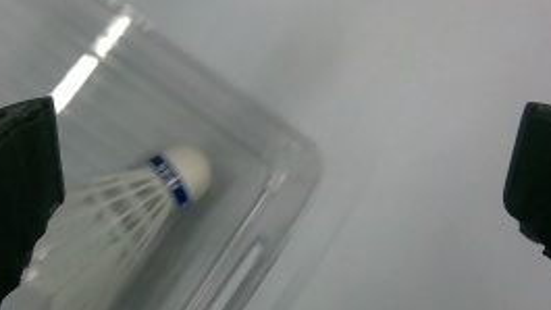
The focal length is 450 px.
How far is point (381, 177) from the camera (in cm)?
21.8
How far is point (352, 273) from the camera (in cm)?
21.0
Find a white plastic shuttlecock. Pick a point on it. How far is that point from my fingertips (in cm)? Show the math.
Where the fingertips would meet: pixel (279, 130), depth ≈ 11.4 cm
White plastic shuttlecock: pixel (96, 244), depth ≈ 18.2 cm
Forward = object depth − fingertip depth = 18.2 − 11.4 = 6.8 cm
Right of the fingertips ≈ -6.8 cm
Down from the fingertips ≈ 5.1 cm
Total distance = √(forward² + right² + down²) = √(6.8² + (-6.8)² + 5.1²) = 10.9 cm
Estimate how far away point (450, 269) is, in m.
0.21
